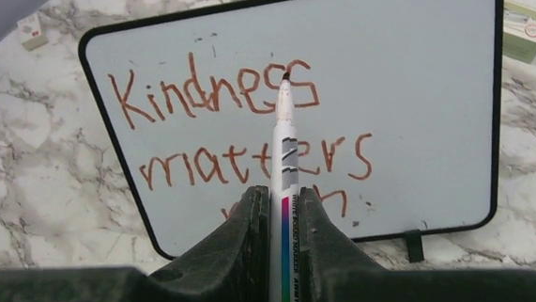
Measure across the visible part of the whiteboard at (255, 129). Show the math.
True span ≈ 29.6 cm
Edge pixels: (116, 153), (499, 90)
Apparent span = sqrt((499 - 116)^2 + (153 - 90)^2) = 388 px
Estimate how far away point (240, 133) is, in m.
0.315
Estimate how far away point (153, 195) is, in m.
0.343
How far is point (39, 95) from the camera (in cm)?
53.5
